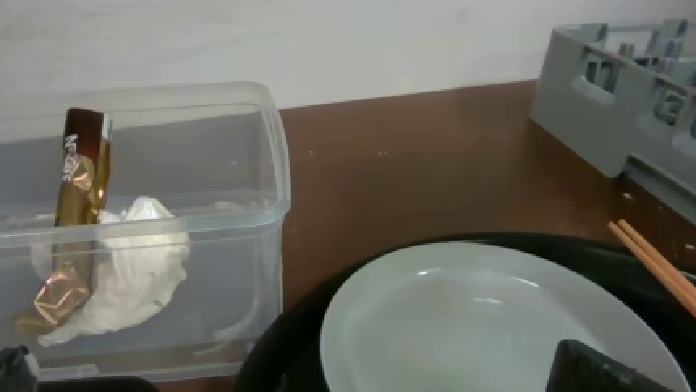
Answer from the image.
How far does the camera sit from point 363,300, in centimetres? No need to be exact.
approx. 33 centimetres
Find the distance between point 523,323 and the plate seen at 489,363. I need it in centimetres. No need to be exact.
approx. 4 centimetres
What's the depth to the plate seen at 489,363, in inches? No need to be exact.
approx. 12 inches
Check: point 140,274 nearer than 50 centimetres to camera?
yes
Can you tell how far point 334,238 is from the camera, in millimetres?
approx. 416 millimetres
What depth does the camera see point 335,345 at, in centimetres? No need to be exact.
approx. 29 centimetres
